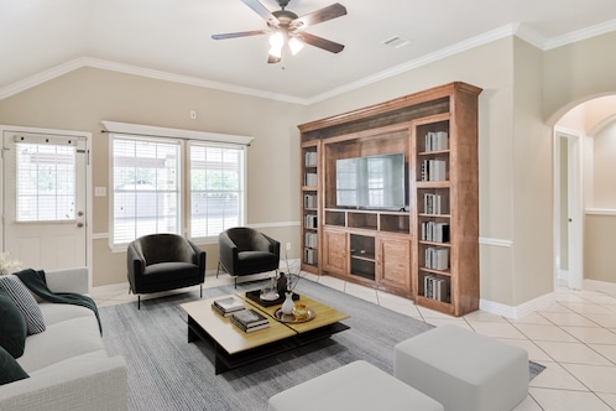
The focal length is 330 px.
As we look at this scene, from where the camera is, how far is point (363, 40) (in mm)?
3886

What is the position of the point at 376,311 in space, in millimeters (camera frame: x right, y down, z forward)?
(771, 1204, 3913)

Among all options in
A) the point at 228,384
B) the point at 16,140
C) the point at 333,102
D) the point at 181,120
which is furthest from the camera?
the point at 333,102

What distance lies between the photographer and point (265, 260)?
4.86m

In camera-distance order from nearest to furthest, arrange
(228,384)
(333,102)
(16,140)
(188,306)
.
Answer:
(228,384)
(188,306)
(16,140)
(333,102)

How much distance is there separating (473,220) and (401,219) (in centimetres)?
95

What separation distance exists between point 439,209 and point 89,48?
464 centimetres

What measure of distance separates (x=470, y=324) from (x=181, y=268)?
10.8 feet

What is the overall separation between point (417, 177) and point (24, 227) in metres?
4.80

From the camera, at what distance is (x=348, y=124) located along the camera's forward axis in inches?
210

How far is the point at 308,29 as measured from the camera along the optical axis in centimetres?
358

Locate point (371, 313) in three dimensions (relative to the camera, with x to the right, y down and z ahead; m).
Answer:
(0.70, 1.21, 3.83)

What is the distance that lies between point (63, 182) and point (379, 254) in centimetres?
424

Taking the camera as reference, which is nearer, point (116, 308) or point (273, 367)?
point (273, 367)

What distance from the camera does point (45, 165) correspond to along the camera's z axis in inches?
156

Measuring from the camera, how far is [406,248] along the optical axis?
4.36 m

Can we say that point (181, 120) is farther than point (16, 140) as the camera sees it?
Yes

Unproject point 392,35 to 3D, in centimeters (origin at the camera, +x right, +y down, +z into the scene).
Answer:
(94, -192, 378)

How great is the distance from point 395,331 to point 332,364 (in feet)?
3.11

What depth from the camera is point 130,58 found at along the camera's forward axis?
13.8 ft

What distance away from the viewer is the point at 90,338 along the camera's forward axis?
6.78ft

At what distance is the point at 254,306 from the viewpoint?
3104 mm

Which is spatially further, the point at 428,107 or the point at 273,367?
the point at 428,107
